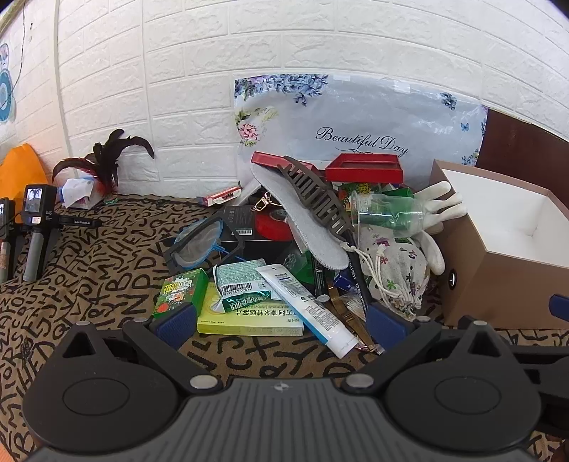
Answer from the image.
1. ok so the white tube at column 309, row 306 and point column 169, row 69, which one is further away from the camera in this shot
point column 169, row 69
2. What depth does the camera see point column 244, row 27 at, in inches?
roughly 14.4 in
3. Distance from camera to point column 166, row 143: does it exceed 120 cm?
no
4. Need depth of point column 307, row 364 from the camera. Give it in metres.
roughly 0.249 m
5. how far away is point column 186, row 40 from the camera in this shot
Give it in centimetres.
roughly 38.8 cm
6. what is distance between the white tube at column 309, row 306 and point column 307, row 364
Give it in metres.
roughly 0.062 m
